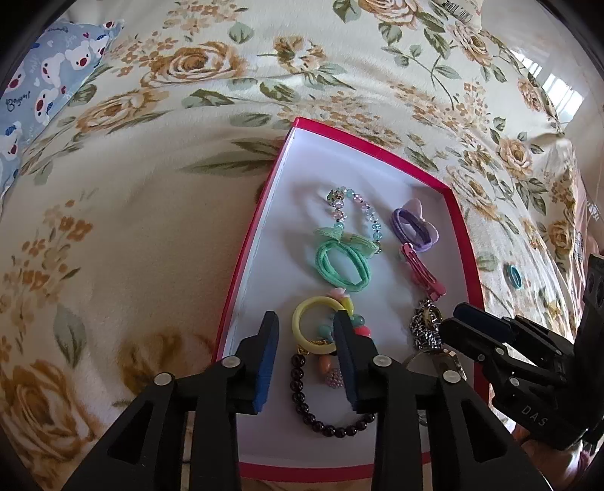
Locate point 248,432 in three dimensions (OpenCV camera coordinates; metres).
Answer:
(-0.033, 0.099, 0.103)

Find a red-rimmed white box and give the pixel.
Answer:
(261, 227)

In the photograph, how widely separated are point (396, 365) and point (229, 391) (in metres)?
0.060

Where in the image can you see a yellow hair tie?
(308,321)

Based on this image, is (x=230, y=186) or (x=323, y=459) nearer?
(x=323, y=459)

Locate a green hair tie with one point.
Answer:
[342, 264]

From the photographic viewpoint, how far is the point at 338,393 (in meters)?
0.128

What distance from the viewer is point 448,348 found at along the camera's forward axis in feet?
0.540

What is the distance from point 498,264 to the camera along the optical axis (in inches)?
10.02

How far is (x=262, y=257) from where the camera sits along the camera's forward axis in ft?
0.518

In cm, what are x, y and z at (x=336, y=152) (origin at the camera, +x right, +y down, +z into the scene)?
(3.4, -11.6, 23.6)

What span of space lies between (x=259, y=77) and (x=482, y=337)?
1.435ft

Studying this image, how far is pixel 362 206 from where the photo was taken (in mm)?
211

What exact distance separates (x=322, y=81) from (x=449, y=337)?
17.46 inches

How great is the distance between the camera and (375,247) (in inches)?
6.27

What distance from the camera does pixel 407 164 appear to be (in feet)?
0.783

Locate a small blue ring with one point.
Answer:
(514, 276)

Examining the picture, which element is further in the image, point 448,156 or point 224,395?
point 448,156

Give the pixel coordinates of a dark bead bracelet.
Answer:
[318, 425]

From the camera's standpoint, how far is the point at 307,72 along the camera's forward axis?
323 mm

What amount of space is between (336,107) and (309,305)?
0.331 metres

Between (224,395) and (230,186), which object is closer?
(224,395)
